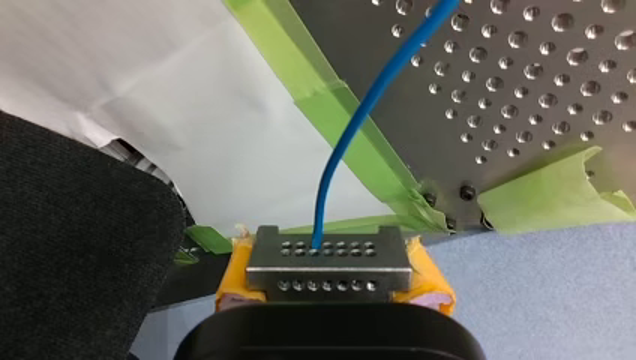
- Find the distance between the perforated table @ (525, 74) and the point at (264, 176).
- It comes to 22.7 centimeters.
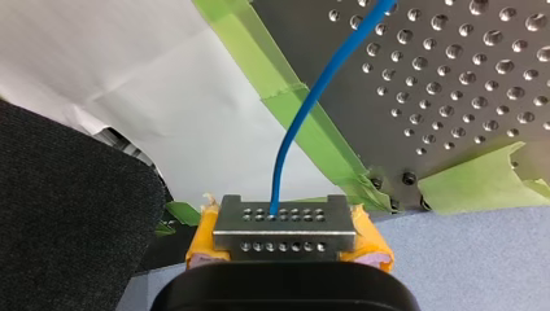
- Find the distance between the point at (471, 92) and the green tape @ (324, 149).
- It comes to 12.2 centimeters.
